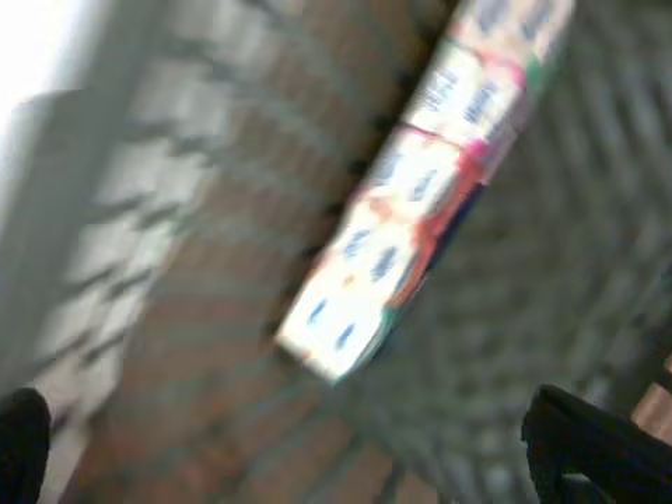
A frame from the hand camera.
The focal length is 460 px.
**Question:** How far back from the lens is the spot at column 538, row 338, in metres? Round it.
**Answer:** approximately 0.32 m

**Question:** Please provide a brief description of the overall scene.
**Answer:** The blurred photograph looks into a dark mesh container, with a brownish surface visible through its openings. A diagonal row of white, block-like items with dark markings and colourful edges lies inside. Parts of a black gripper appear at the lower edges.

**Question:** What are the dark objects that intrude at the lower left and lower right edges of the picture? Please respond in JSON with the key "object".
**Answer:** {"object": "gripper fingers"}

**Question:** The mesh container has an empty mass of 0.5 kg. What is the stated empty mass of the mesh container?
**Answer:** 0.5 kg

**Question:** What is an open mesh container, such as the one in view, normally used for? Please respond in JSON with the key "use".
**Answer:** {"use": "holding and storing items"}

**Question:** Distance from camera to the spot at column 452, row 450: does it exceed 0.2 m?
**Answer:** yes

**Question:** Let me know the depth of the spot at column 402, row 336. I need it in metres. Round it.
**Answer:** approximately 0.35 m

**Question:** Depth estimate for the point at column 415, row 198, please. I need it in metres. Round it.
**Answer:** approximately 0.28 m

